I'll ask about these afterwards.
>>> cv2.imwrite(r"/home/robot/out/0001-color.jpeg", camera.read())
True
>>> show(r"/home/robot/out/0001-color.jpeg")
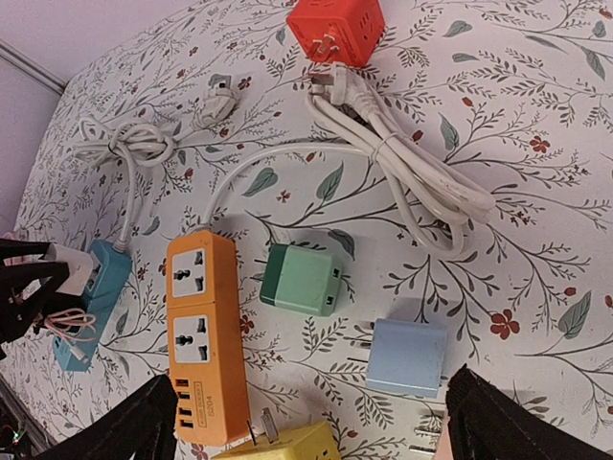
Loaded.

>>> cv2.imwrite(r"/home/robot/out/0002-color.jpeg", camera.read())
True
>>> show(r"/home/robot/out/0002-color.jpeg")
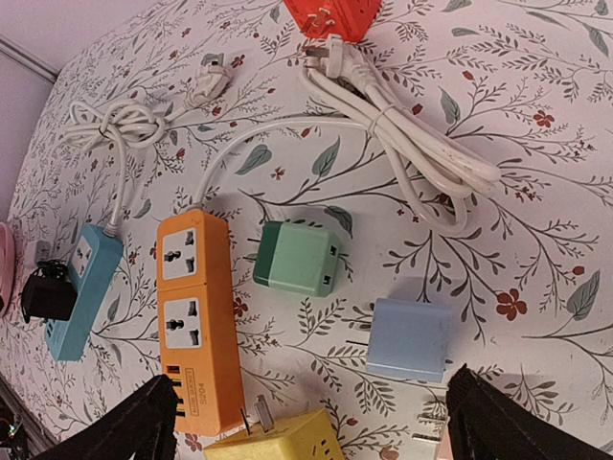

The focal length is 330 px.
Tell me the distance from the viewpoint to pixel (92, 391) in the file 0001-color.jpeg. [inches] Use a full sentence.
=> Seen from the camera, pixel (92, 391) in the file 0001-color.jpeg lies at a depth of 11.2 inches.
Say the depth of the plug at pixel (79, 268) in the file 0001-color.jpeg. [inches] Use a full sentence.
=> The camera sees the plug at pixel (79, 268) in the file 0001-color.jpeg at a depth of 9.9 inches.
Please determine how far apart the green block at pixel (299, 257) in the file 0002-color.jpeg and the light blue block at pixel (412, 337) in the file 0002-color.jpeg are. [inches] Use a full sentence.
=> The estimated distance from the light blue block at pixel (412, 337) in the file 0002-color.jpeg to the green block at pixel (299, 257) in the file 0002-color.jpeg is 3.1 inches.
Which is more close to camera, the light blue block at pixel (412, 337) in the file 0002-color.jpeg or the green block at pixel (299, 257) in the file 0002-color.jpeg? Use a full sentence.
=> Between the light blue block at pixel (412, 337) in the file 0002-color.jpeg and the green block at pixel (299, 257) in the file 0002-color.jpeg, the one closer to the camera is the light blue block.
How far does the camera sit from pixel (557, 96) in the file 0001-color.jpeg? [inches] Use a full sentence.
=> Measured from the camera, pixel (557, 96) in the file 0001-color.jpeg is 7.3 inches away.
